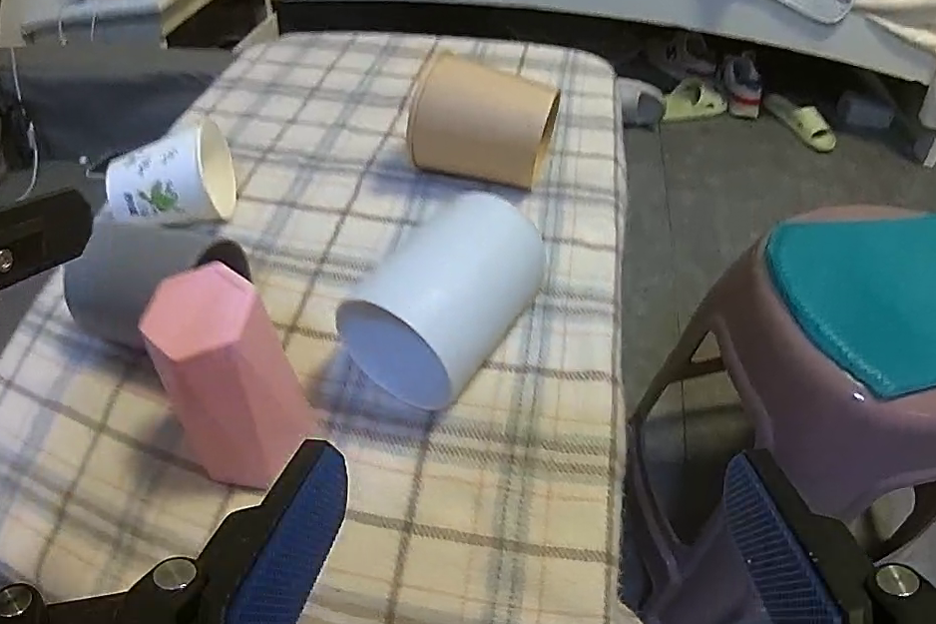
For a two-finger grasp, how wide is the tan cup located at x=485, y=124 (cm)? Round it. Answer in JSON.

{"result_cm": 9}

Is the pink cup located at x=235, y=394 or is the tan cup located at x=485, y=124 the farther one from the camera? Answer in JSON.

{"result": "tan cup"}

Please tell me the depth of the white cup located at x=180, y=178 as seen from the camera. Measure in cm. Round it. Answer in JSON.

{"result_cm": 35}

